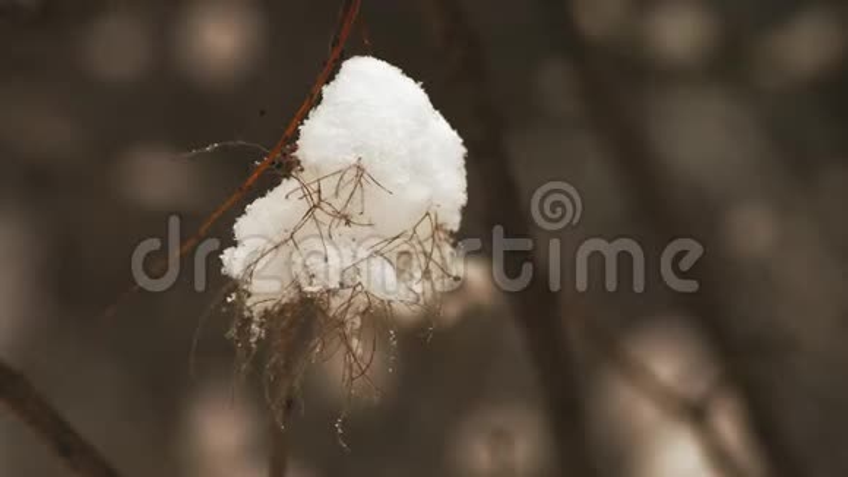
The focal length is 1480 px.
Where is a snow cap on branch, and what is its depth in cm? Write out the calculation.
Pixel: (358, 201)
Endpoints: (259, 312), (429, 98)
Size in the image = sqrt((429 - 259)**2 + (312 - 98)**2) = 273 px
Physical size ~ 6.0 cm
Depth = focal length * physical size / size in the image = 1480 * 6.0 / 273 = 32.5 cm
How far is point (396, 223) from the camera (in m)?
0.33
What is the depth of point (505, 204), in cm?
36.4
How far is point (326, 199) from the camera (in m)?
0.32
